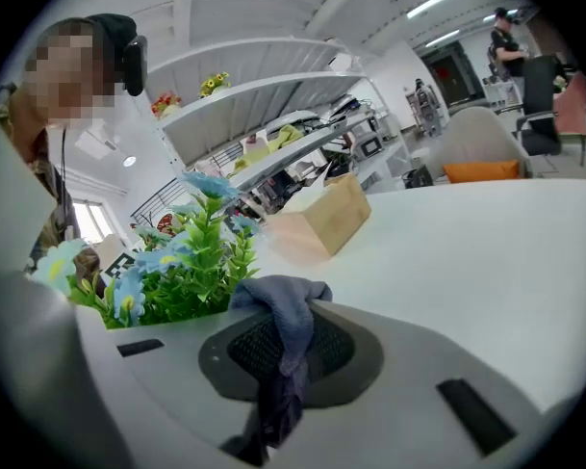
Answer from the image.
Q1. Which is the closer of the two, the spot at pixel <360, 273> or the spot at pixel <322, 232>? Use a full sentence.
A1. Of the spot at pixel <360, 273> and the spot at pixel <322, 232>, the lower depth value goes to the spot at pixel <360, 273>.

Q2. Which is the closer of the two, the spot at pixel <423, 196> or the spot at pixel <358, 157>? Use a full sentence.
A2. Of the spot at pixel <423, 196> and the spot at pixel <358, 157>, the lower depth value goes to the spot at pixel <423, 196>.

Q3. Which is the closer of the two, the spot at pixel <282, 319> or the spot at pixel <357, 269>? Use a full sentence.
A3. Of the spot at pixel <282, 319> and the spot at pixel <357, 269>, the lower depth value goes to the spot at pixel <282, 319>.

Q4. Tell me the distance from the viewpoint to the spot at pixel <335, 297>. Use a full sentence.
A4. Looking through the camera, the spot at pixel <335, 297> is about 6.1 inches away.

